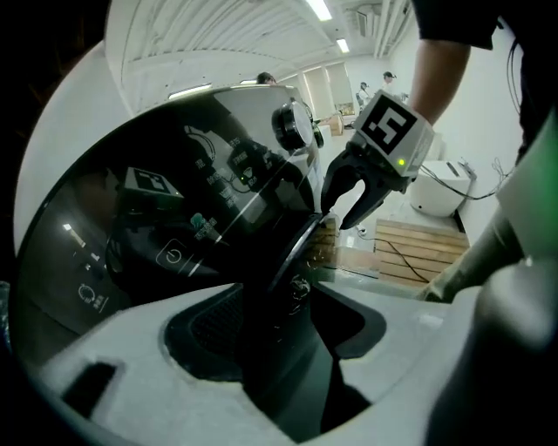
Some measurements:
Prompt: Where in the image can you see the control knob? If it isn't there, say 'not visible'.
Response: [292, 126]

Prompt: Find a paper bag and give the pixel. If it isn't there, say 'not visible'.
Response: not visible

